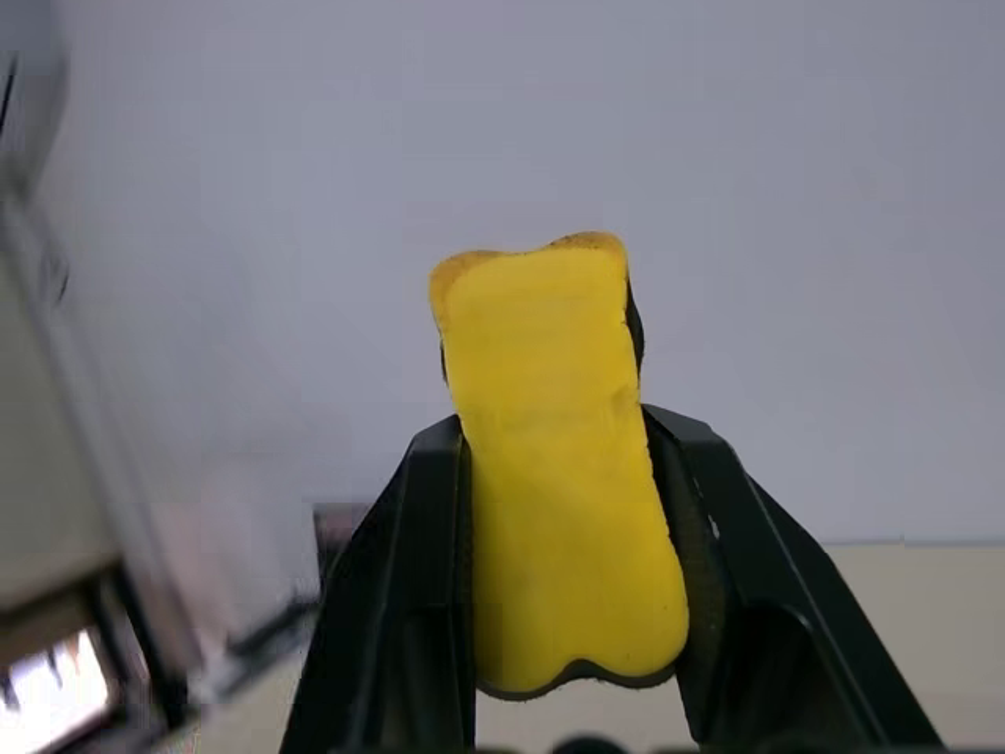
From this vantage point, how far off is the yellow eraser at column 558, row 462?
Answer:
The camera is 7.7 cm from the yellow eraser at column 558, row 462.
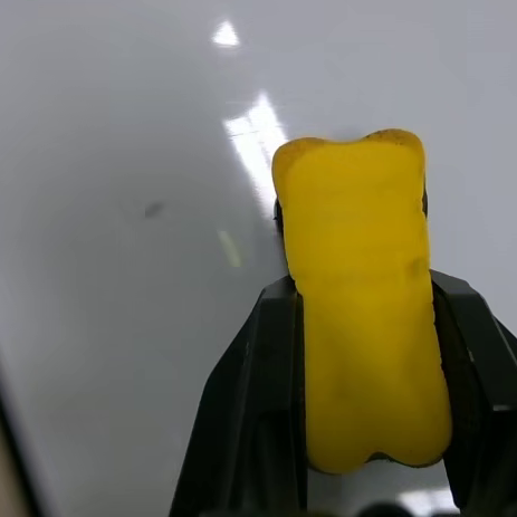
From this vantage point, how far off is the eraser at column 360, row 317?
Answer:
The camera is 7.8 cm from the eraser at column 360, row 317.
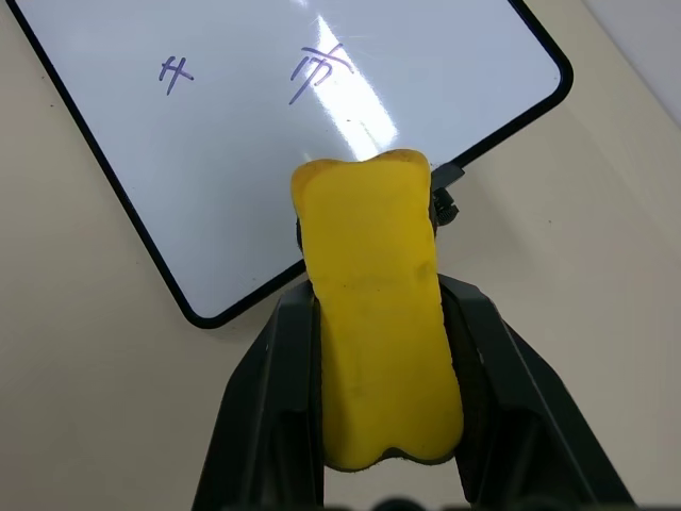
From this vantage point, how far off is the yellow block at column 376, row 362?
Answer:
The camera is 7.4 cm from the yellow block at column 376, row 362.
